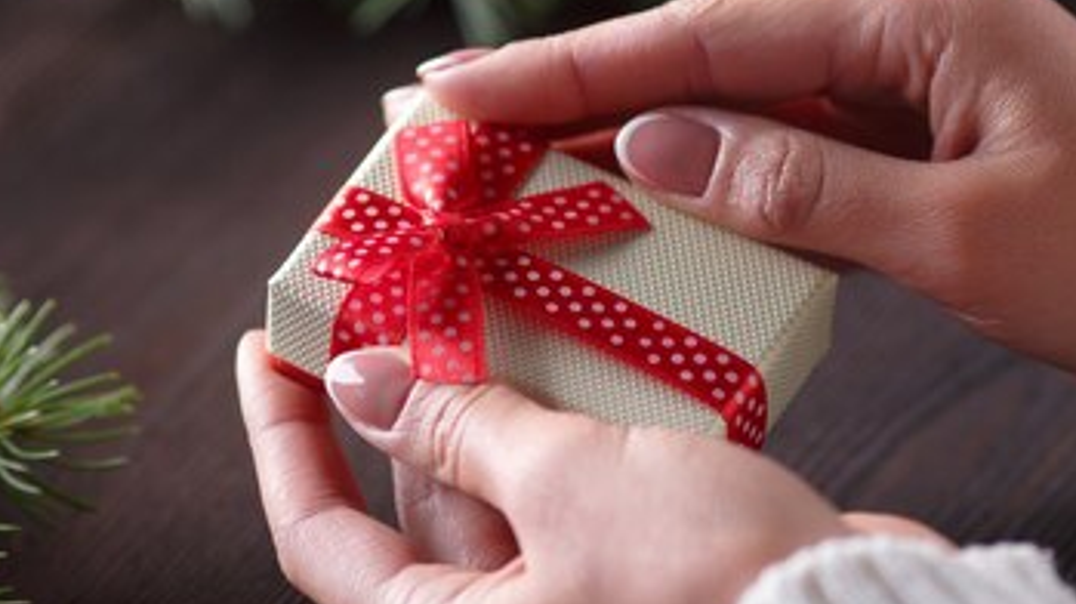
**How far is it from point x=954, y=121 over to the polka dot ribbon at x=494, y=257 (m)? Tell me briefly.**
roughly 0.077 m

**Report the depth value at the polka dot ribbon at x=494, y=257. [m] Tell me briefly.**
The camera is 0.516 m from the polka dot ribbon at x=494, y=257.

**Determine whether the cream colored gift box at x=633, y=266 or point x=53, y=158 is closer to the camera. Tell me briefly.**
It's the cream colored gift box at x=633, y=266.

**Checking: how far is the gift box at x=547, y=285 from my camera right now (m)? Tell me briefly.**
0.512 m or so.

